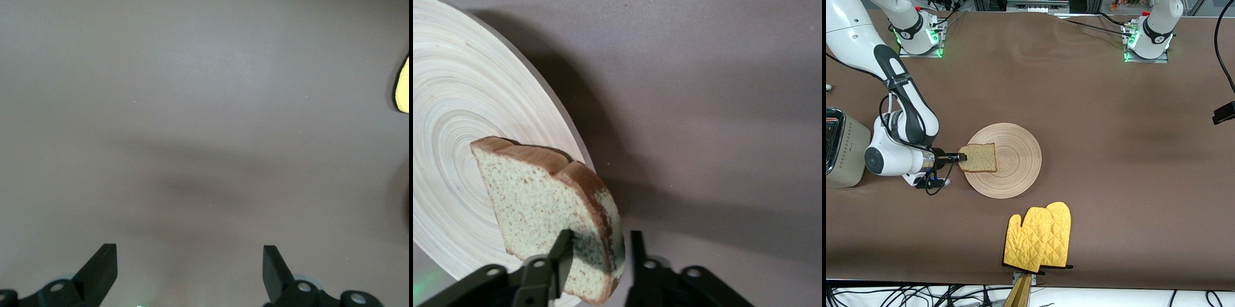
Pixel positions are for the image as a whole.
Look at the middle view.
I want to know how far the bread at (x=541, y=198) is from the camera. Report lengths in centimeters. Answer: 16.4 cm
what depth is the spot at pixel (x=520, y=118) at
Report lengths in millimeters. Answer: 184 mm
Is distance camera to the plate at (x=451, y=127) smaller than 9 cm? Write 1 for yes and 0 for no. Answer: 0
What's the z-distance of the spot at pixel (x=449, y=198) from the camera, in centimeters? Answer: 28.1 cm
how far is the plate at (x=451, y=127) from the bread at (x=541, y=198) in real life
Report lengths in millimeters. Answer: 141 mm
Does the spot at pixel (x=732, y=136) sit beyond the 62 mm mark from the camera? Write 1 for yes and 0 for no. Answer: 1
